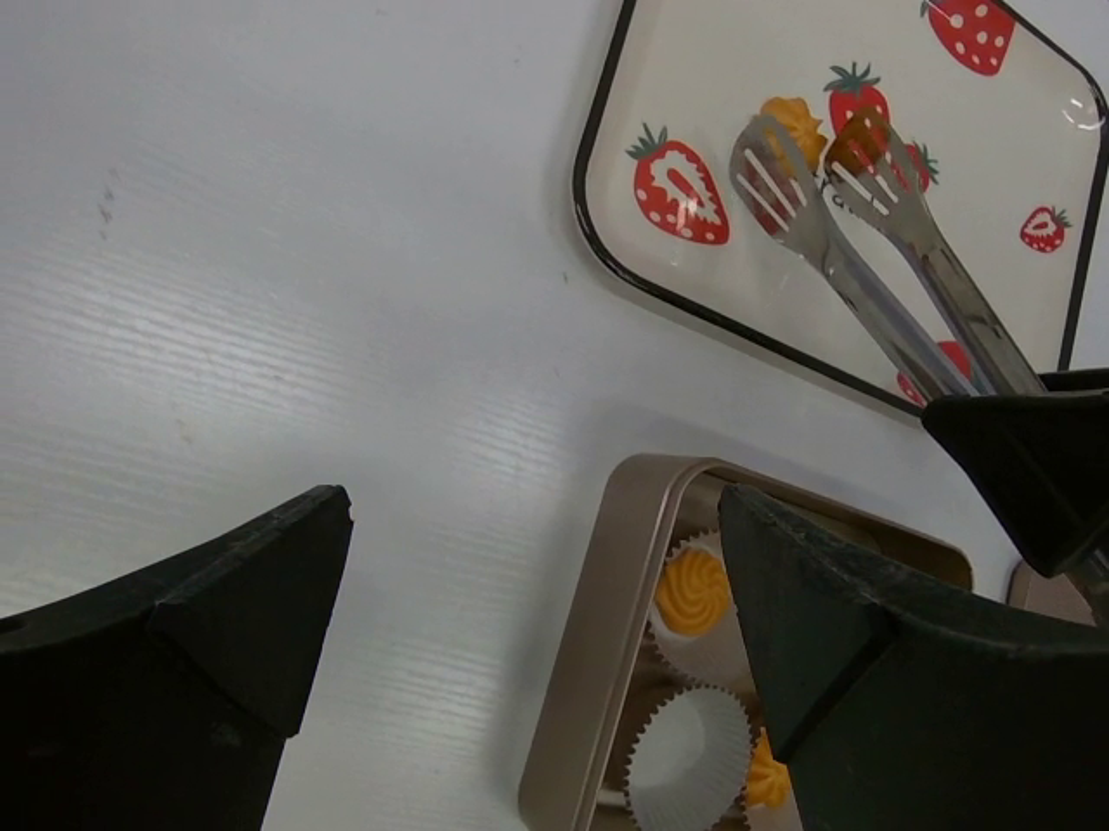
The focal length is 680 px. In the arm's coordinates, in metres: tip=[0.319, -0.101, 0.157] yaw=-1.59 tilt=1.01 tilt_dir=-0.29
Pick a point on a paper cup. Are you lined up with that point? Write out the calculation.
Paper cup: at (690, 752)
Where the gripper would land if lowered straight down: (409, 486)
Offset right in the picture: about 0.133 m
Offset up in the picture: about -0.130 m
Picture right, in the arm's axes = (cos(yaw), sin(yaw)) = (cos(-1.59), sin(-1.59)) = (-0.019, -1.000)
Picture up, in the arm's axes = (-sin(yaw), cos(yaw)) = (1.000, -0.019)
Move = offset right * picture right + offset up * picture up = 0.133 * (-0.019, -1.000) + (-0.130) * (1.000, -0.019) = (-0.133, -0.131) m
Target = tip + move = (0.319, -0.101) + (-0.133, -0.131) = (0.186, -0.232) m
Distance to move = sqrt((-0.133)^2 + (-0.131)^2) = 0.187 m
Lined up (within 0.02 m)? 0.187 >= 0.02, so no
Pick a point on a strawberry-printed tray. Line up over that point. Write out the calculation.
Strawberry-printed tray: at (998, 113)
Where the gripper would land if lowered straight down: (409, 486)
Offset right in the picture: about 0.365 m
Offset up in the picture: about 0.226 m
Picture right, in the arm's axes = (cos(yaw), sin(yaw)) = (cos(-1.59), sin(-1.59)) = (-0.019, -1.000)
Picture up, in the arm's axes = (-sin(yaw), cos(yaw)) = (1.000, -0.019)
Move = offset right * picture right + offset up * picture up = 0.365 * (-0.019, -1.000) + 0.226 * (1.000, -0.019) = (0.219, -0.369) m
Target = tip + move = (0.319, -0.101) + (0.219, -0.369) = (0.538, -0.470) m
Distance to move = sqrt(0.219^2 + (-0.369)^2) = 0.429 m
Lined up already (within 0.02 m)? 0.429 >= 0.02, so no
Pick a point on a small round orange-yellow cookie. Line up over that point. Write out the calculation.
Small round orange-yellow cookie: at (695, 592)
Where the gripper would land if lowered straight down: (409, 486)
Offset right in the picture: about 0.135 m
Offset up in the picture: about -0.054 m
Picture right, in the arm's axes = (cos(yaw), sin(yaw)) = (cos(-1.59), sin(-1.59)) = (-0.019, -1.000)
Picture up, in the arm's axes = (-sin(yaw), cos(yaw)) = (1.000, -0.019)
Move = offset right * picture right + offset up * picture up = 0.135 * (-0.019, -1.000) + (-0.054) * (1.000, -0.019) = (-0.057, -0.134) m
Target = tip + move = (0.319, -0.101) + (-0.057, -0.134) = (0.262, -0.235) m
Distance to move = sqrt((-0.057)^2 + (-0.134)^2) = 0.146 m
Lined up already (within 0.02 m)? 0.146 >= 0.02, so no
